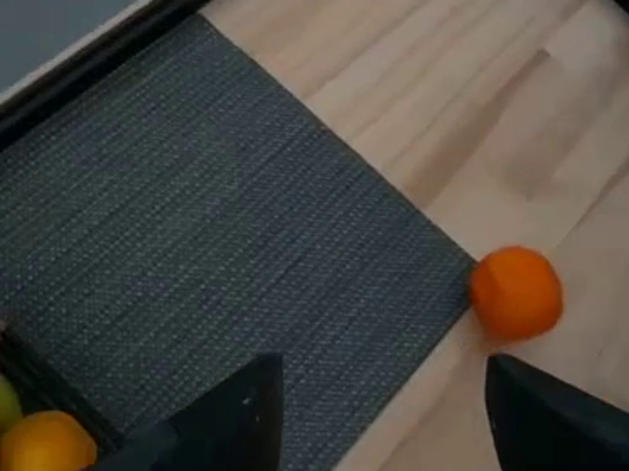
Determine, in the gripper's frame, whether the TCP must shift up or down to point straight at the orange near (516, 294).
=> down
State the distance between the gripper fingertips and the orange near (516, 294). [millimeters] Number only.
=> 325
